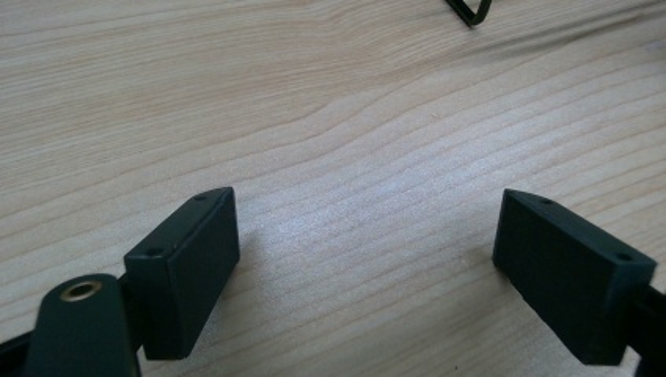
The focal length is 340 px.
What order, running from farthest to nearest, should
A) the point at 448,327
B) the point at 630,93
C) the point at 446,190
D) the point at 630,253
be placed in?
1. the point at 630,93
2. the point at 446,190
3. the point at 448,327
4. the point at 630,253

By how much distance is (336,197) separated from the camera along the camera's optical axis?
113mm

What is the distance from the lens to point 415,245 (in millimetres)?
105

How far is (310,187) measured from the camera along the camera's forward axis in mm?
114

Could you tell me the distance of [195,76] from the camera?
0.455 ft

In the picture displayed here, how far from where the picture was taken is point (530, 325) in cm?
9.4

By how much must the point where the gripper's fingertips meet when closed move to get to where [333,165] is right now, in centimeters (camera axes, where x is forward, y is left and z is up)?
(0.5, 0.9, 1.5)

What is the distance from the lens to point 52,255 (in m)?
0.103

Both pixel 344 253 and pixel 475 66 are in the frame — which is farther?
pixel 475 66

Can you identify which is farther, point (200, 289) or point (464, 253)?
point (464, 253)

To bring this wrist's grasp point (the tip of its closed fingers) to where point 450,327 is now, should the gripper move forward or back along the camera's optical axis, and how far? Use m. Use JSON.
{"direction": "back", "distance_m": 0.020}

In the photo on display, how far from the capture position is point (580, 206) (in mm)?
111

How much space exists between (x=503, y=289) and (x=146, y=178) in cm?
11.9

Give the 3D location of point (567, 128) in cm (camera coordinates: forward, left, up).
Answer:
(12.6, -8.8, 2.3)

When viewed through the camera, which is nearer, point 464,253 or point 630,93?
point 464,253

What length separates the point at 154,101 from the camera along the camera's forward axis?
0.434 ft

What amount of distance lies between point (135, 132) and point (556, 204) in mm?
135

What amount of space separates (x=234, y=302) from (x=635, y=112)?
0.525ft

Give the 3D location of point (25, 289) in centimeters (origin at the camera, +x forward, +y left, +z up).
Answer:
(9.8, 8.9, -2.9)

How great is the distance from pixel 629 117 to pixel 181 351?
166mm

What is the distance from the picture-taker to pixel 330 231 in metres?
0.107

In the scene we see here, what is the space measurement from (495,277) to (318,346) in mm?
55

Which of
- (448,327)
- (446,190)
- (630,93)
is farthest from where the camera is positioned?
(630,93)

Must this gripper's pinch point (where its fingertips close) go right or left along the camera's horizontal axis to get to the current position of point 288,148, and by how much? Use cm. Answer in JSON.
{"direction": "left", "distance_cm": 2.6}

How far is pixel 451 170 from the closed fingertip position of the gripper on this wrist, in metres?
0.034

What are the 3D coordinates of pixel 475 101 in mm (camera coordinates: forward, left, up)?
(132, -55, 34)
